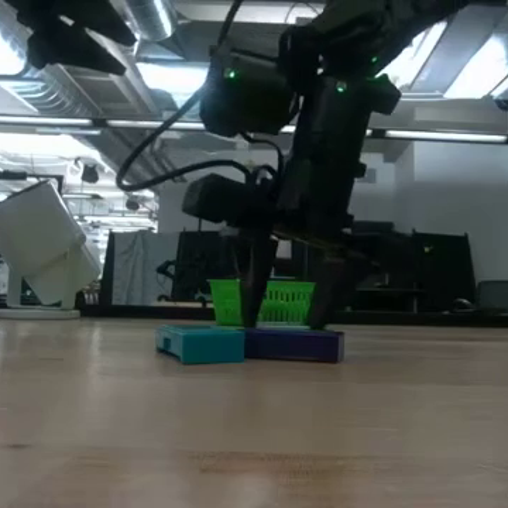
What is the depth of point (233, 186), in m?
0.31
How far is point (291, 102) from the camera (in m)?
0.36
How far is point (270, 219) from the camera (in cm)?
33.2
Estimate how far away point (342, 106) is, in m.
0.35
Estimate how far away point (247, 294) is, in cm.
34.0
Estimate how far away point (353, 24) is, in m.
0.34
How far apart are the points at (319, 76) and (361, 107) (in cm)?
4.2
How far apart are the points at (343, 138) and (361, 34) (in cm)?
7.9
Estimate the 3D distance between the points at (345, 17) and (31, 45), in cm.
35.8
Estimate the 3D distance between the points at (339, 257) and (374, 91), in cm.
13.4
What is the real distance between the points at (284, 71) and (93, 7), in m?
0.22
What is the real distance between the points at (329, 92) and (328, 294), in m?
0.16
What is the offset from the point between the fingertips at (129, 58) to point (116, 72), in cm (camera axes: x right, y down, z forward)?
-2.0, 0.8, 1.8
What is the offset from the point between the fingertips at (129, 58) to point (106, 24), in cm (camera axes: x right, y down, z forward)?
-0.6, -1.3, -4.6
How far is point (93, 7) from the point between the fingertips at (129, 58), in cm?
6.0
